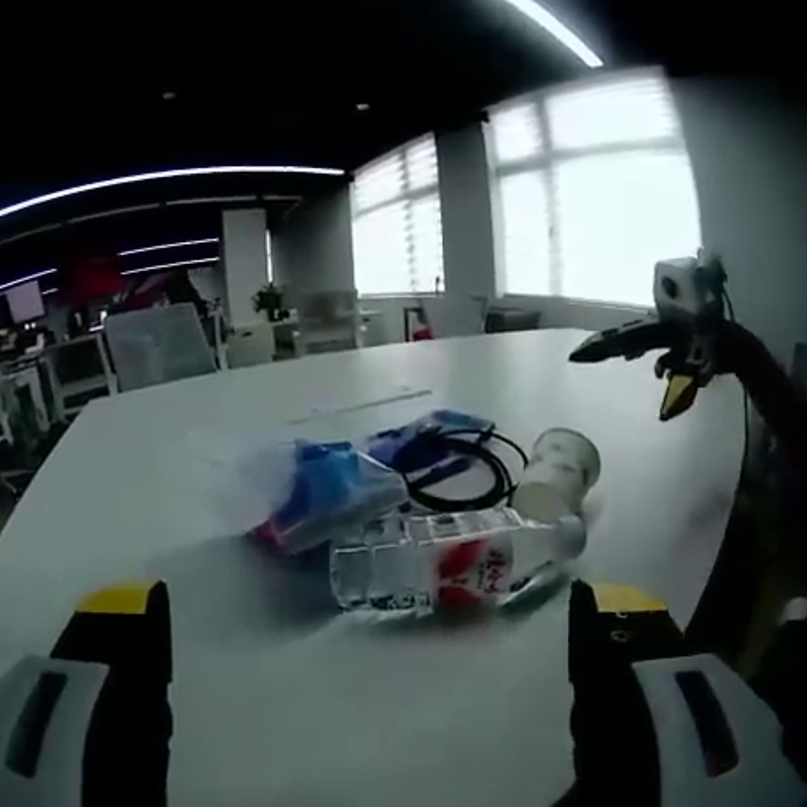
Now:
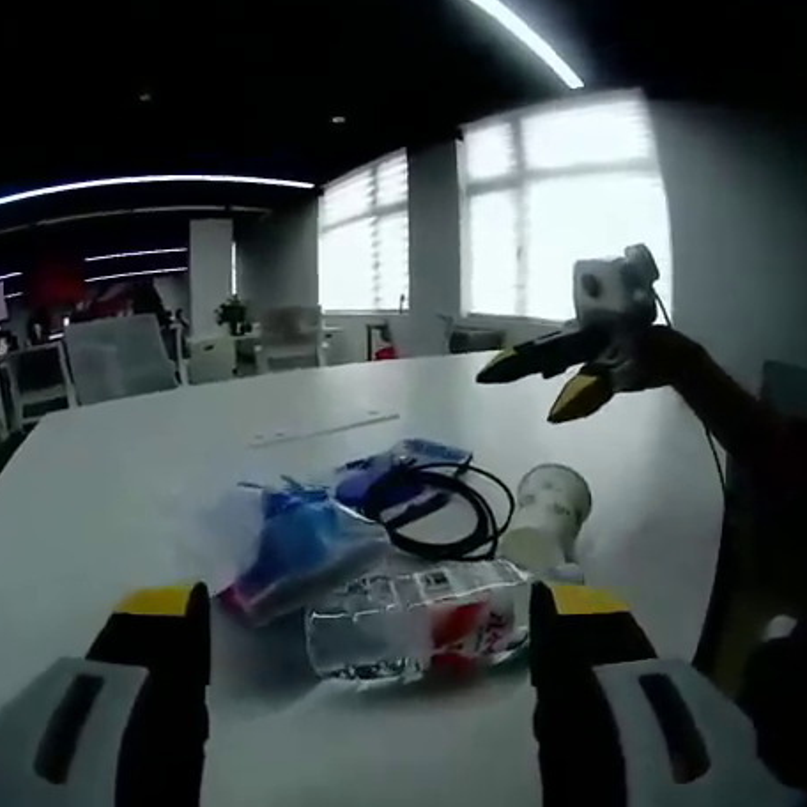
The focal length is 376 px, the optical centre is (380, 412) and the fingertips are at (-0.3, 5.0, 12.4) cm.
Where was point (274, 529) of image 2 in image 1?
[305, 472]
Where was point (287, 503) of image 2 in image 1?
[317, 451]
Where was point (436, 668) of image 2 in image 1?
[443, 601]
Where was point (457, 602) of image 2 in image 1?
[460, 539]
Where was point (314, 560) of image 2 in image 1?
[339, 500]
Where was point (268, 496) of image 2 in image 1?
[301, 448]
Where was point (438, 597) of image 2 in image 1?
[445, 536]
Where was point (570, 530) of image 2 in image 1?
[576, 487]
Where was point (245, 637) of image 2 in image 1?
[274, 571]
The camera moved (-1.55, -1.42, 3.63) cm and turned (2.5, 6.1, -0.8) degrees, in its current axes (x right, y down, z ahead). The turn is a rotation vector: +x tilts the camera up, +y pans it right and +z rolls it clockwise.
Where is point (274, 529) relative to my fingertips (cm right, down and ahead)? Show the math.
Same point in image 1: (305, 472)
Lens distortion: too large to triangulate
Depth by eye: about 18.3 cm
Right of the camera: about -5.5 cm
Down from the camera: about 6.1 cm
Offset = (right, down, depth) - fingertips = (-5.5, 6.1, 18.3) - (-0.3, 5.0, 12.4) = (-5.2, 1.1, 5.9) cm
Is that point where the fingertips would close? no
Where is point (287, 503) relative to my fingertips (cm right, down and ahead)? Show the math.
Same point in image 1: (317, 451)
Lens distortion: too large to triangulate
Depth by eye: about 19.4 cm
Right of the camera: about -5.0 cm
Down from the camera: about 4.9 cm
Offset = (right, down, depth) - fingertips = (-5.0, 4.9, 19.4) - (-0.3, 5.0, 12.4) = (-4.7, -0.1, 7.0) cm
Is that point where the fingertips would close? no
